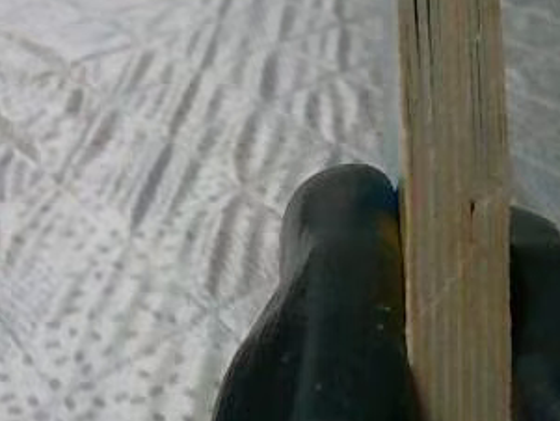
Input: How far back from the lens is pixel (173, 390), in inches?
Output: 17 in
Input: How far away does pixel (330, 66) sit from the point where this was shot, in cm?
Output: 75 cm
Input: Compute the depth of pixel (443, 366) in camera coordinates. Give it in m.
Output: 0.06 m
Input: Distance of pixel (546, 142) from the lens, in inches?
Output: 25 in
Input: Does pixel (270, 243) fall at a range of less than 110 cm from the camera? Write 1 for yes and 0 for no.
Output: 1
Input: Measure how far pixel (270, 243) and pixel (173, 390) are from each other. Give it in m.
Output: 0.13 m
